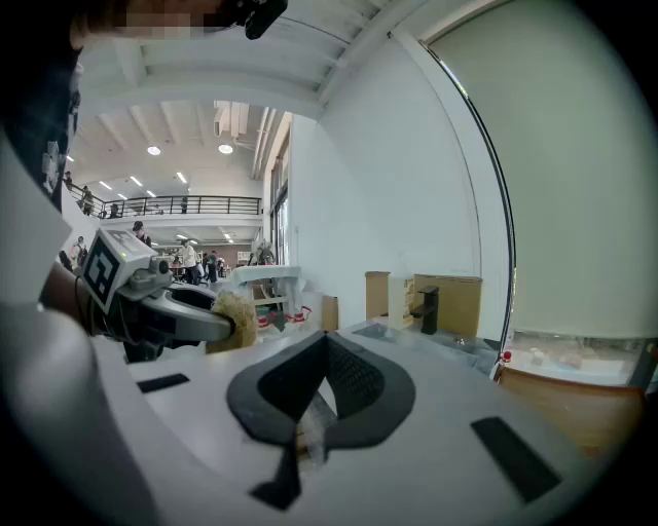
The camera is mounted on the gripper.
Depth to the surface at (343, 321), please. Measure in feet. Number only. 3.8
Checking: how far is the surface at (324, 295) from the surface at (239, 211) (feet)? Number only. 19.4
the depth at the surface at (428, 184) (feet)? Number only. 1.9
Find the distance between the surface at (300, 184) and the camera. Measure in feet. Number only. 6.5
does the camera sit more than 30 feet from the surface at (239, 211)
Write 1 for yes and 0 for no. 0
